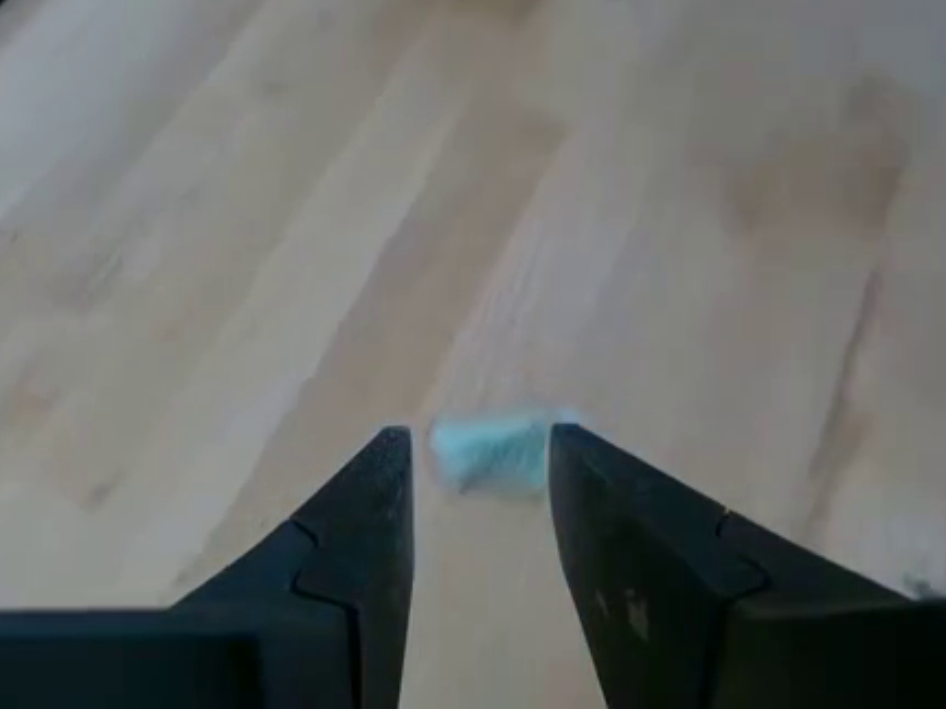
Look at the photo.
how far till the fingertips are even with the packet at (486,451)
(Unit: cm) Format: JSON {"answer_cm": 13.7}
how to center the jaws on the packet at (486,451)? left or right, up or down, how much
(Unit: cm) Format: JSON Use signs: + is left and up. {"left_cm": -1.8, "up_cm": -8.0}
